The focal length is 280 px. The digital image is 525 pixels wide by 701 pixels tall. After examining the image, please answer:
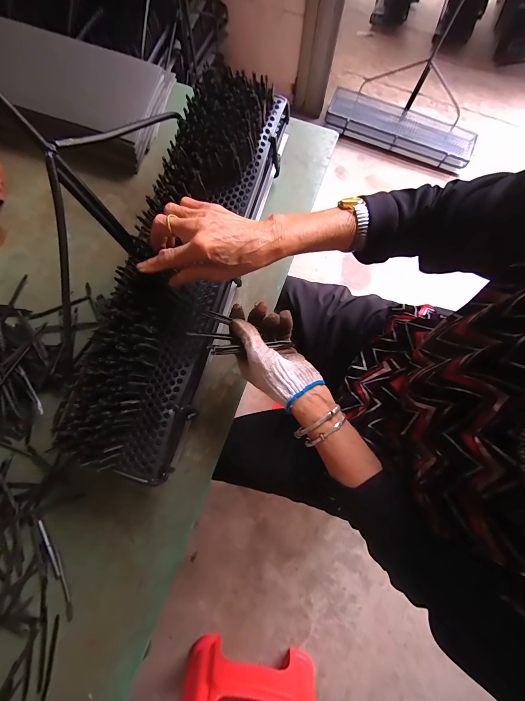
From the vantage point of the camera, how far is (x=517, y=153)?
129.2 centimetres

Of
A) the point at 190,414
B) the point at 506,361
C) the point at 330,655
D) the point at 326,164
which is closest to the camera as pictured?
the point at 506,361

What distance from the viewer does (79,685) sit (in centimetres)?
41.0

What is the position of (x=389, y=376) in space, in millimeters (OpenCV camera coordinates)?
(171, 35, 381)

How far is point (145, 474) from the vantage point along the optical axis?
0.372 metres

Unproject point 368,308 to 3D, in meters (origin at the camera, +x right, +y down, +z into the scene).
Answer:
(0.190, -0.075, 0.506)

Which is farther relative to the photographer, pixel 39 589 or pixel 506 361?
pixel 39 589

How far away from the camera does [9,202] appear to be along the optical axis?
1.672 feet

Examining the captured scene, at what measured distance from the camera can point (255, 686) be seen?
0.804m

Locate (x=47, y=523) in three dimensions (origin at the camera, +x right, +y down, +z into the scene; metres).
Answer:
(-0.329, 0.264, 0.431)

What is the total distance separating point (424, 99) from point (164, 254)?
64.26 inches

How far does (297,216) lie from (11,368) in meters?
0.491

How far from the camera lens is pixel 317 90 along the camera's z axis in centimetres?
121.7

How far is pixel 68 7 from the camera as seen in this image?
0.780m

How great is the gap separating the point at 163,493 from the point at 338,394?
1.039ft

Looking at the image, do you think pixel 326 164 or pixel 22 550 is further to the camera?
pixel 326 164

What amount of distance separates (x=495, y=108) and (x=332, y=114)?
0.731 m

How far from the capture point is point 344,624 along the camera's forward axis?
3.088ft

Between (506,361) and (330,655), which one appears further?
(330,655)

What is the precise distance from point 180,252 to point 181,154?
0.593 ft

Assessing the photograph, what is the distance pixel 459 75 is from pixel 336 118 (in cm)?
63.8

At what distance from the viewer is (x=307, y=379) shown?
321mm

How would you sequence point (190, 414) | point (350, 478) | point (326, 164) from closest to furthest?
point (350, 478) < point (190, 414) < point (326, 164)
